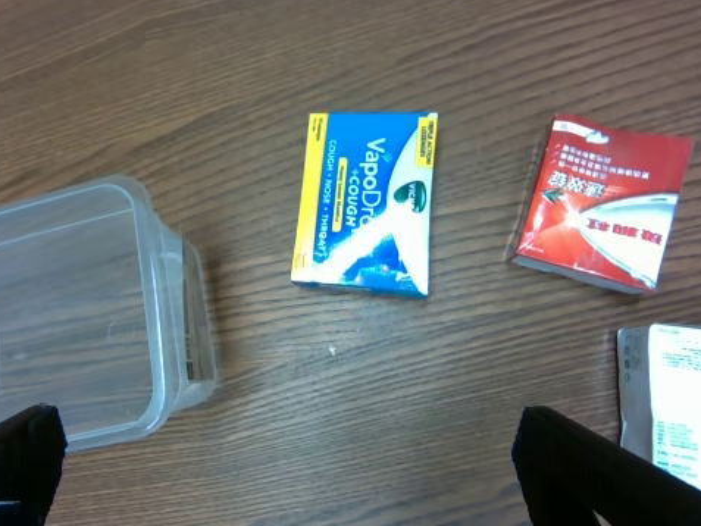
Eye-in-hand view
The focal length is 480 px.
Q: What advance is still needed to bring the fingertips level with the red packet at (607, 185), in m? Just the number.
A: 0.182
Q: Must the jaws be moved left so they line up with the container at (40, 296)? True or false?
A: true
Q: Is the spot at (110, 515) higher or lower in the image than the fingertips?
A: lower
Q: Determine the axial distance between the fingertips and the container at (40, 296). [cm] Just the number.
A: 24.2
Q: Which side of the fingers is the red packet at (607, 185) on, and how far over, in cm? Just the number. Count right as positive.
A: 17.7
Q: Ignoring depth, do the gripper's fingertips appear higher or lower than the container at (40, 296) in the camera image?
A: lower
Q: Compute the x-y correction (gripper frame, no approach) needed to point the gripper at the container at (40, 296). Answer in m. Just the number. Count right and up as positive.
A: (-0.185, -0.103)
